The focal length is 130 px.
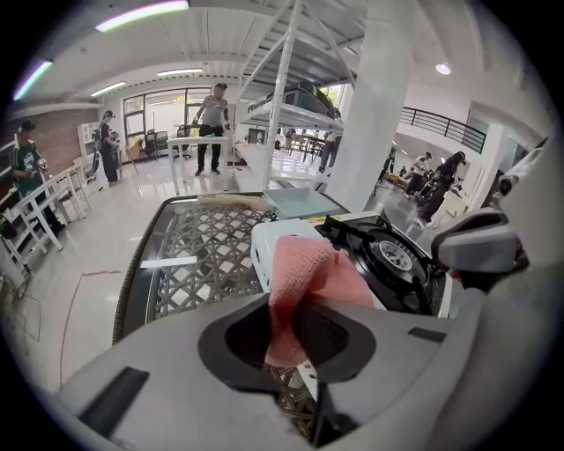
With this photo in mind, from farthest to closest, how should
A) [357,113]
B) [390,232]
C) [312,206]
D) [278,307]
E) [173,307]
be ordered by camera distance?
1. [357,113]
2. [312,206]
3. [390,232]
4. [173,307]
5. [278,307]

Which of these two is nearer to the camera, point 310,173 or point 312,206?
point 312,206

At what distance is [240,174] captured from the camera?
7.339 ft

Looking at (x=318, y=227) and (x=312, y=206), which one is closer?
(x=318, y=227)

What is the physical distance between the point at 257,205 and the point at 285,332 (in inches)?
10.86

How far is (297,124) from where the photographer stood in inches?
44.34

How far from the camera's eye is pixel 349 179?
72.1 cm

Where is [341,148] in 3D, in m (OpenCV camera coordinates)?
(0.372, -0.490, 0.720)

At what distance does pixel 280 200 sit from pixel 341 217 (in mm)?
239

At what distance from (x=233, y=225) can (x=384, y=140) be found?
0.917 m

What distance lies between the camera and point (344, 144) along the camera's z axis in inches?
27.35

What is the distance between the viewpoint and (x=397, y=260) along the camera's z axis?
179 mm

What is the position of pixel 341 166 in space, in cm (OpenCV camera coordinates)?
(37.4, -38.1, 75.2)

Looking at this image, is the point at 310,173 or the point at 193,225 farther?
the point at 310,173

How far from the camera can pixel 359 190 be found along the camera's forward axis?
757mm

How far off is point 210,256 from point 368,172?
89.3 centimetres

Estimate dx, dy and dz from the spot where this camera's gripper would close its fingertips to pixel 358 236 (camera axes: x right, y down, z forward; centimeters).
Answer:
(10.9, -3.8, 7.6)

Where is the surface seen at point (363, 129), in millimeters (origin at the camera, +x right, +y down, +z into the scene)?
(448, -537, 562)

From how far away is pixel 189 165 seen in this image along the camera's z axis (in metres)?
2.723

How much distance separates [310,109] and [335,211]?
0.722 meters

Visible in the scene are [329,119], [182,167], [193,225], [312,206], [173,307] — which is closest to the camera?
[173,307]

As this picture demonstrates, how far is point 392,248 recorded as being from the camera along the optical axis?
19.8 centimetres

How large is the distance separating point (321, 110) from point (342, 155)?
325 mm

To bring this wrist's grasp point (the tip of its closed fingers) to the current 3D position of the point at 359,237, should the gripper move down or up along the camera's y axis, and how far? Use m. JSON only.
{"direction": "up", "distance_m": 0.036}

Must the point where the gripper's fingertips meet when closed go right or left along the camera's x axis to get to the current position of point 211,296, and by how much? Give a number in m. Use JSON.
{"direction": "left", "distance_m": 0.118}

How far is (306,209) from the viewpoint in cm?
43.1

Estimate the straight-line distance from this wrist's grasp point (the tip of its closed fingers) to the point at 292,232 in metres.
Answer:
0.088
